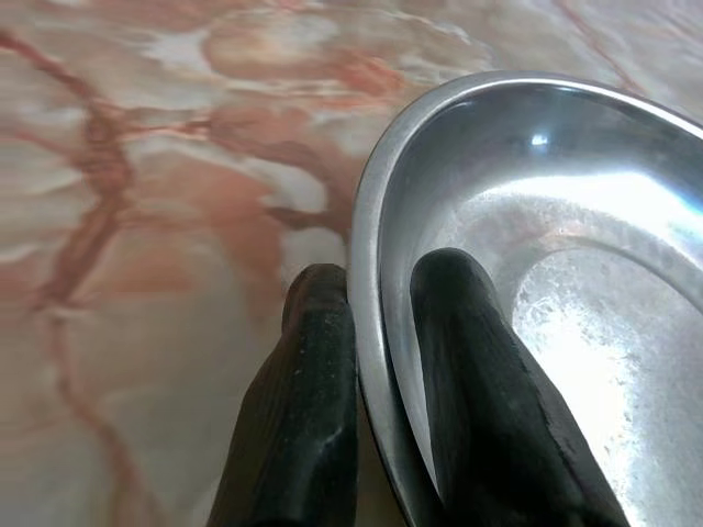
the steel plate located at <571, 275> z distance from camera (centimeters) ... 15.2
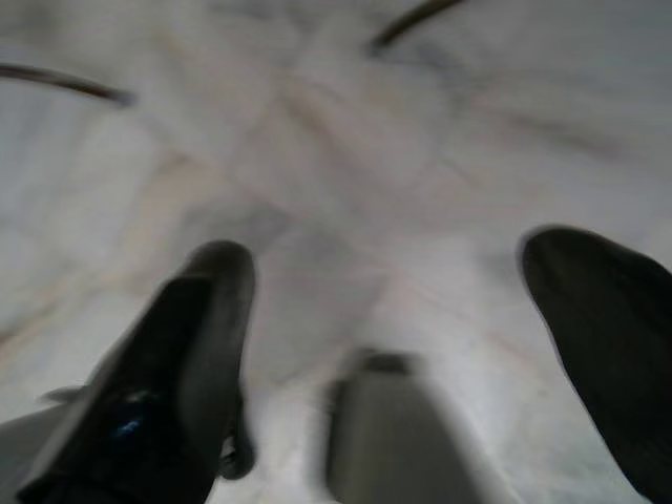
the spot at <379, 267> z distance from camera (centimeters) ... 62.1
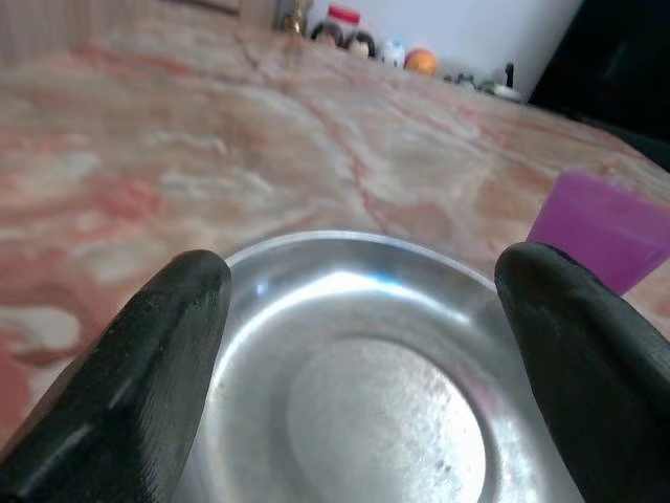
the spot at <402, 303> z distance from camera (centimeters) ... 23.4
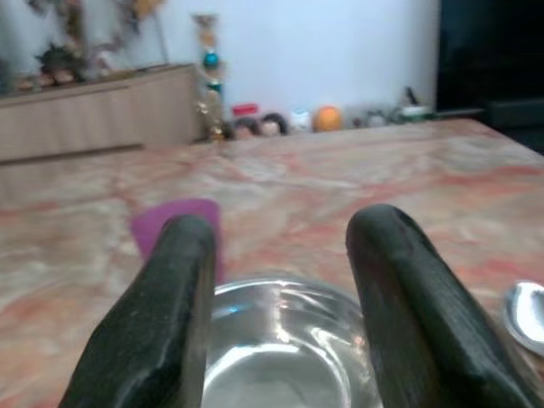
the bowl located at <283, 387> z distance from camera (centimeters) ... 25.1
